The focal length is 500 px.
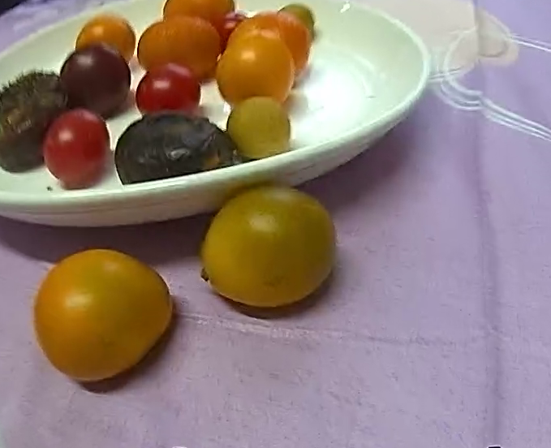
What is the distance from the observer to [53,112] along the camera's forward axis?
210 mm

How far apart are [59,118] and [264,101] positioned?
0.085m

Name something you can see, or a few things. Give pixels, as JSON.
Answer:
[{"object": "plate", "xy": [378, 99]}]

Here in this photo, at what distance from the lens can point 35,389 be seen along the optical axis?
0.452 feet

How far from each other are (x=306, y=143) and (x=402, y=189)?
46 millimetres

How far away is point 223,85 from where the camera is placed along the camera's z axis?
0.222 metres

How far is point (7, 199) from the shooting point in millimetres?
151

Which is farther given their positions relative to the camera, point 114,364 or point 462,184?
point 462,184

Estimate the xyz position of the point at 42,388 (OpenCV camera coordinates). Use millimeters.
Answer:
(-74, 47, 138)

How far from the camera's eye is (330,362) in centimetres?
14.1

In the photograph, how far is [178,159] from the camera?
17.2cm

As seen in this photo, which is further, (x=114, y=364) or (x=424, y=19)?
(x=424, y=19)

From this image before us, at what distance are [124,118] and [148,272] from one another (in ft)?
0.424

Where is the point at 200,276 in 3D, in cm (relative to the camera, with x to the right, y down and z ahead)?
(-2.5, 1.7, 16.8)

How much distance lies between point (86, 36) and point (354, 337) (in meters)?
0.239

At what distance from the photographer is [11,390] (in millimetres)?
137

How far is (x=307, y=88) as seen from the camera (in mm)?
258

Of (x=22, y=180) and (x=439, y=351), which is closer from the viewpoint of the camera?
(x=439, y=351)
